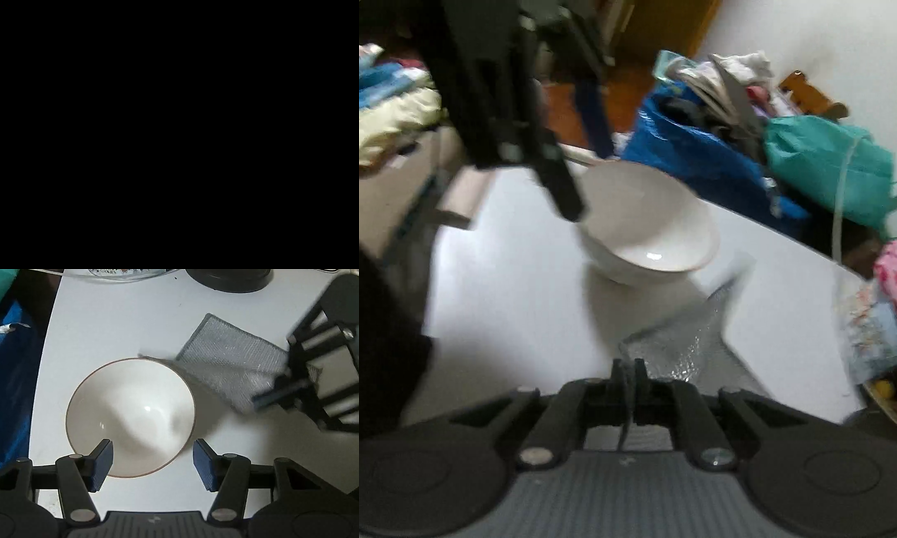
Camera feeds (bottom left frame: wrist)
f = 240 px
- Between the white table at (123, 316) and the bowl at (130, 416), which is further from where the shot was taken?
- The white table
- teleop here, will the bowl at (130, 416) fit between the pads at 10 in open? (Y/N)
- Y
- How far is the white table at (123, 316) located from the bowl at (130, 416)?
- 17.8 cm
